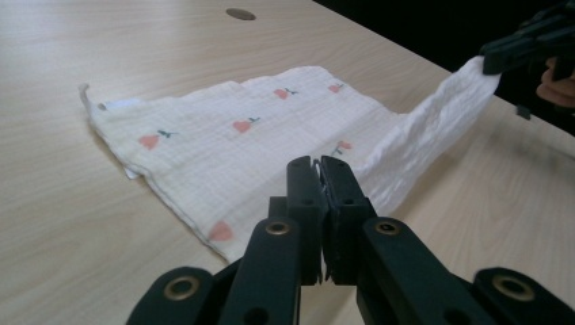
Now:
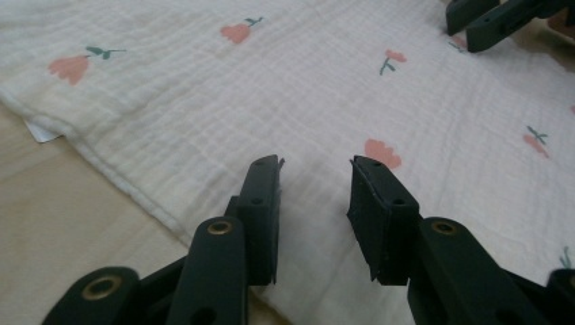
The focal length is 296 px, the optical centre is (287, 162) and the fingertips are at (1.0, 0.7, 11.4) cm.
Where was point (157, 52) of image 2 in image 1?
[195, 135]
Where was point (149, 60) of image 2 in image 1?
[190, 139]
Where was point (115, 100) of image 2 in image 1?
[170, 159]
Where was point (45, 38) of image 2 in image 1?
[138, 125]
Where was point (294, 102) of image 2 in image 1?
[271, 169]
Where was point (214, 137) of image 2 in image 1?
[220, 183]
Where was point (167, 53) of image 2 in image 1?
[200, 136]
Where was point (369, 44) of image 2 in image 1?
[328, 136]
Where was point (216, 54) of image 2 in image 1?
[228, 138]
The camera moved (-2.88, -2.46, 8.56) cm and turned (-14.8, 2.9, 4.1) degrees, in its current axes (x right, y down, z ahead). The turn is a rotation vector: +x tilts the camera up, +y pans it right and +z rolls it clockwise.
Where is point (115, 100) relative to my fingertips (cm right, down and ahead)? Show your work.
Same point in image 1: (170, 159)
Lens distortion: small
Without the rotation = (170, 159) rotated by (14.8, -2.9, -4.1) degrees = (145, 89)
Disparity in x = 145 − 115 = 30 px
Pixels from centre = 145 − 287 = -142 px
Depth = (focal length × move right − pixels from centre × move ahead) ÷ disparity = (296 × (-2.88) − (-142) × 8.56) ÷ 30 = (-852.48 − (-1215.52)) ÷ 30 = 363.04 ÷ 30 = 12.1 cm
Right of the camera = (x − centre x) × depth ÷ focal length = (115 − 287) × 12.1 ÷ 296 = -7.0 cm
Down from the camera = (y − centre y) × depth ÷ focal length = (100 − 162) × 12.1 ÷ 296 = -2.5 cm
From the fingertips = (right, down, depth) − fingertips = (-7.0, -2.5, 12.1) − (1.0, 0.7, 11.4) = (-8.0, -3.2, 0.7) cm
Is that point where the fingertips would close? no
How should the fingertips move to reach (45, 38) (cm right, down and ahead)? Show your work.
Same point in image 1: (138, 125)
Lens distortion: small
Without the rotation = (138, 125) rotated by (14.8, -2.9, -4.1) degrees = (103, 53)
Disparity in x = 103 − 45 = 58 px
Pixels from centre = 103 − 287 = -184 px
Depth = (focal length × move right − pixels from centre × move ahead) ÷ disparity = (296 × (-2.88) − (-184) × 8.56) ÷ 58 = (-852.48 − (-1575.04)) ÷ 58 = 722.56 ÷ 58 = 12.5 cm
Right of the camera ≈ -10.4 cm
Down from the camera ≈ -5.4 cm
From the fingertips = (right, down, depth) − fingertips = (-10.4, -5.4, 12.5) − (1.0, 0.7, 11.4) = (-11.4, -6.1, 1.1) cm
Is that point where the fingertips would close? no
